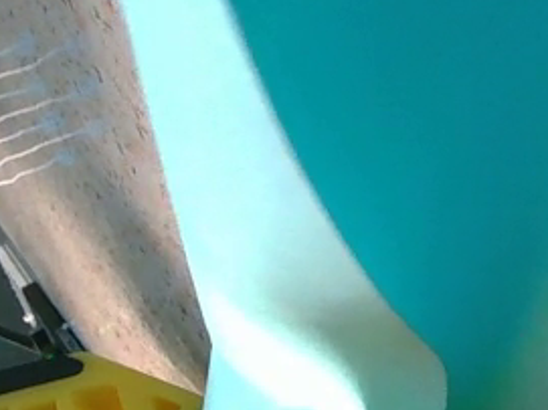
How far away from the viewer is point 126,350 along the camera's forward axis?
0.313m

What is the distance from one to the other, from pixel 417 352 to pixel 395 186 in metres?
0.020

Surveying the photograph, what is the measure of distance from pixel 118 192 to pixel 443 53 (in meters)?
0.144

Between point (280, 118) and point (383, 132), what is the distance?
0.61 inches

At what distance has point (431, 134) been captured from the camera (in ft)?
0.219

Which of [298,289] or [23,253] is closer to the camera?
[298,289]

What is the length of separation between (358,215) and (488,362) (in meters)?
0.020

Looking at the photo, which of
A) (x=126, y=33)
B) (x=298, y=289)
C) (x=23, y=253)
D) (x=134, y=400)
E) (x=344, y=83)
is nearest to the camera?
(x=344, y=83)

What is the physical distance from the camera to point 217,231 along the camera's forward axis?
0.366 feet

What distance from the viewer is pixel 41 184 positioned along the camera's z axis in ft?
1.018

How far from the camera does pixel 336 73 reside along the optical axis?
7.4 cm

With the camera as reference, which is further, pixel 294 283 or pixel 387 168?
pixel 294 283

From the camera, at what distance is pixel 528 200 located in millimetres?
60

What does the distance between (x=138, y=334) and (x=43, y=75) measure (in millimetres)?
94

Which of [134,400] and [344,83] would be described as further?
[134,400]

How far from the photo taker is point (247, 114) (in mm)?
90

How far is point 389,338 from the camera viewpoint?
3.41 inches

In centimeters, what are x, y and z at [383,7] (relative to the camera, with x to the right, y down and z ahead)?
(0.9, -1.6, 6.5)

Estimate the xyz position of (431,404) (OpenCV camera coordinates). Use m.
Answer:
(0.017, 0.021, 0.084)

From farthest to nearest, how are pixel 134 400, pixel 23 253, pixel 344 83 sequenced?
pixel 23 253 → pixel 134 400 → pixel 344 83

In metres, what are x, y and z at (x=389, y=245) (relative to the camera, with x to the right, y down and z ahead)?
(0.012, 0.004, 0.080)

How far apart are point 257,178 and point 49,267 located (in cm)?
35.1

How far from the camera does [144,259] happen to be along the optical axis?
20.5 cm
